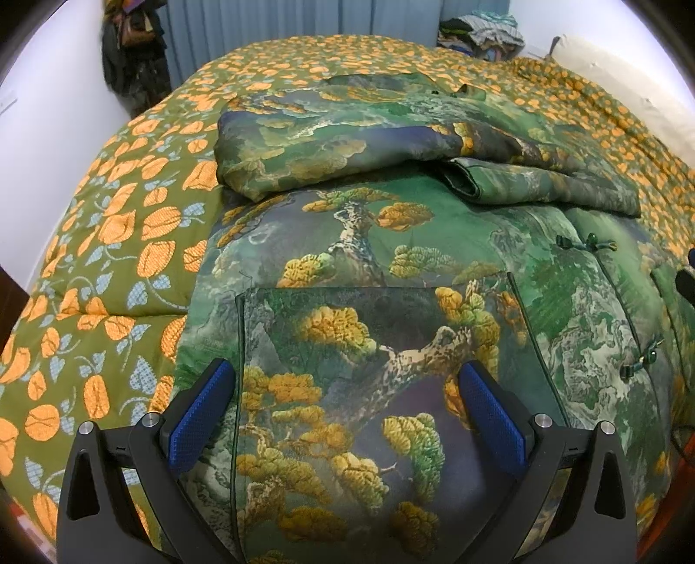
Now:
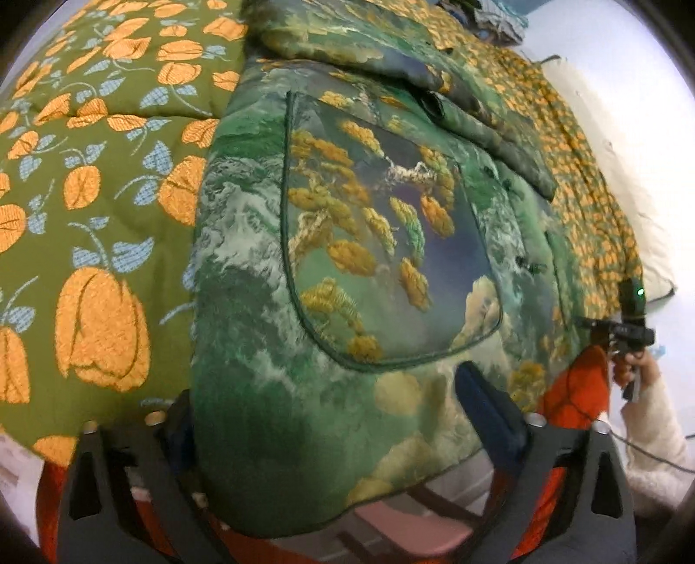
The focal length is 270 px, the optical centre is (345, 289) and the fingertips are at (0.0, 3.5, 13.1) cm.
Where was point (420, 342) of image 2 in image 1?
out of view
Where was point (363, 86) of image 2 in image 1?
[352, 207]
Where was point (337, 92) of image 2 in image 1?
[305, 251]
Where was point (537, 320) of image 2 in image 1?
[650, 448]
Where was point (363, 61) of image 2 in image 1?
[343, 165]
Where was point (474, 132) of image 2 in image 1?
[527, 191]
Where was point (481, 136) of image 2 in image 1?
[536, 190]
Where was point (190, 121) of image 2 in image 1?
[166, 323]
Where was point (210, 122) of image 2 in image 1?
[181, 326]
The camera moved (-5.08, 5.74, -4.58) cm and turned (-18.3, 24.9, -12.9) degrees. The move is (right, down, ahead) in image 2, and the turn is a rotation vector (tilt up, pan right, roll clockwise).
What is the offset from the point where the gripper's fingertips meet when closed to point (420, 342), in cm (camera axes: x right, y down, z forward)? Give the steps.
In image 1: out of view, so can't triangulate
Depth by eye ≈ 11.2 cm
Right of the camera ≈ 3.3 cm
Down from the camera ≈ 2.3 cm
From the fingertips = (right, down, depth) - fingertips = (3.3, 2.3, 11.2) - (0.0, 3.5, 13.1) = (3.3, -1.2, -1.9) cm
Between the fingers? maybe
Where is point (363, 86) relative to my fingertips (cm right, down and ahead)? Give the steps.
In image 1: (352, 207)
Lens distortion: significant, but it mostly cancels in the depth
Corrected for the turn = (352, 207) rotated by (18.3, -24.9, 12.9) degrees = (254, 76)
Shift in x = 254 - 363 = -109 px
Pixels from centre = 254 - 345 = -91 px
Depth = (focal length * move right - pixels from centre * move ahead) / shift = (270 * (-5.08) - (-91) * (-4.58)) / (-109) = (-1371.6 - 416.78) / (-109) = -1788.38 / (-109) = 16.4 cm
Right of the camera ≈ 1.4 cm
Down from the camera ≈ -15.6 cm
From the fingertips = (right, down, depth) - fingertips = (1.4, -15.6, 16.4) - (0.0, 3.5, 13.1) = (1.4, -19.1, 3.3) cm
Between the fingers? no
